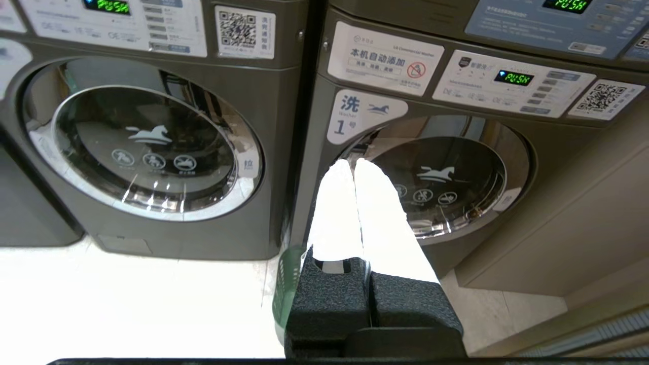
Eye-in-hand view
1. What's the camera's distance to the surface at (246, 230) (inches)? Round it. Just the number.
44
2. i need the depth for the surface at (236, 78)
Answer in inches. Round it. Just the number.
26
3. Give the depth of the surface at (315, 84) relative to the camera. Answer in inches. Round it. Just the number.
27
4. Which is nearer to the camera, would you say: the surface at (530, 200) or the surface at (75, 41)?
surface at (75, 41)
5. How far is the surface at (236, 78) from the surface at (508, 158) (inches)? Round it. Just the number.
26
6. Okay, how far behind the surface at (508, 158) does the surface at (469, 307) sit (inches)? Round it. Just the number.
22
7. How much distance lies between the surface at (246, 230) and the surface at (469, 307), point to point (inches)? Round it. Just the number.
38
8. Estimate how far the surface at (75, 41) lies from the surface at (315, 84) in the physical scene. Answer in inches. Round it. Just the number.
17
